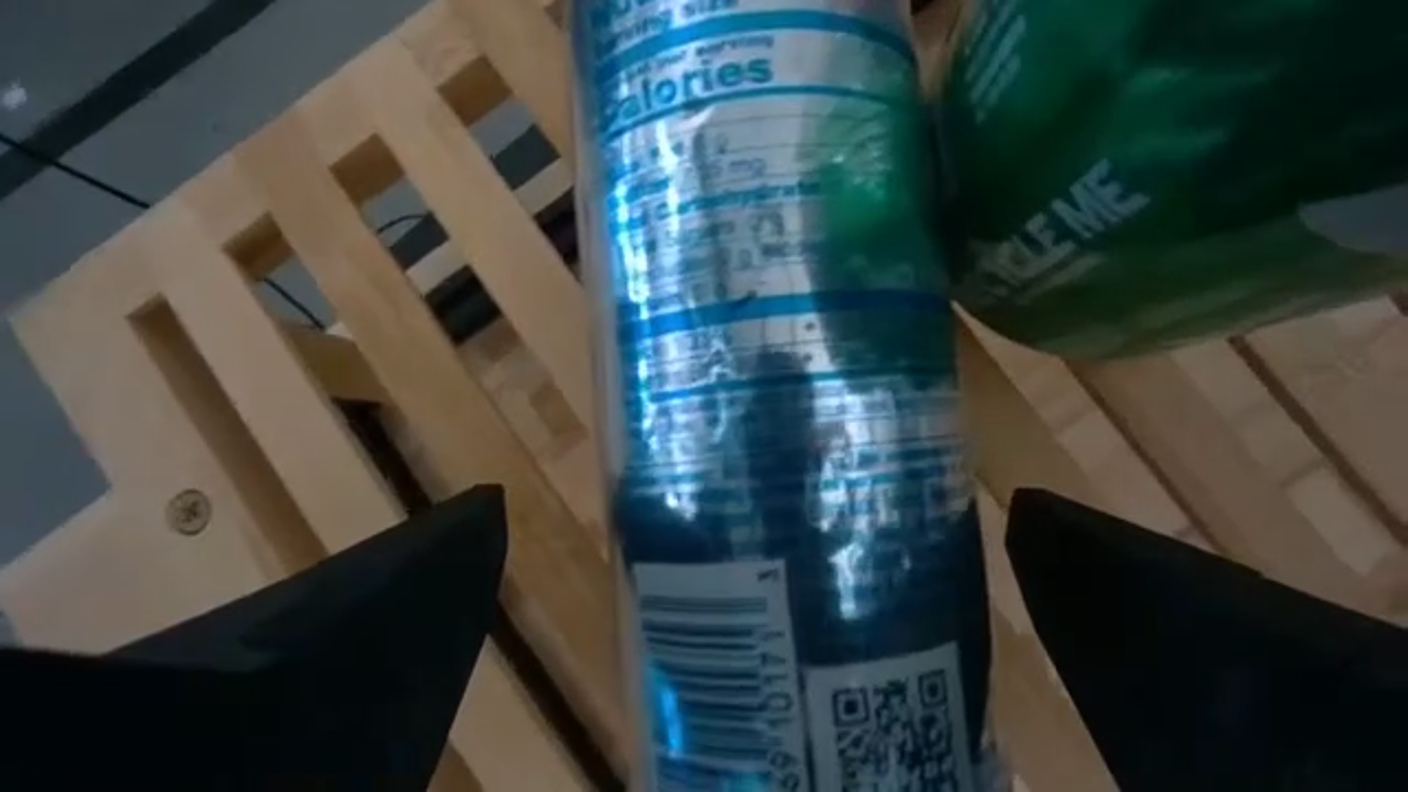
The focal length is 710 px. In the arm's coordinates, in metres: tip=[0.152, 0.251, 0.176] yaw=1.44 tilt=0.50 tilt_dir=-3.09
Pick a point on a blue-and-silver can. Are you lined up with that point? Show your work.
Blue-and-silver can: pixel (757, 377)
Where the gripper would land: (774, 526)
Offset right in the picture ≈ -0.001 m
Offset up in the picture ≈ 0.017 m
Picture right, in the arm's axes = (cos(yaw), sin(yaw)) = (cos(1.44), sin(1.44)) = (0.130, 0.991)
Picture up, in the arm's axes = (-sin(yaw), cos(yaw)) = (-0.991, 0.130)
Move = offset right × picture right + offset up × picture up = -0.001 × (0.130, 0.991) + 0.017 × (-0.991, 0.130) = (-0.017, 0.001) m
New position = tip + move = (0.152, 0.251) + (-0.017, 0.001) = (0.135, 0.252) m
Length of the move = √((-0.017)² + 0.001²) = 0.017 m
Lined up (within 0.02 m)? 0.017 < 0.02, so yes
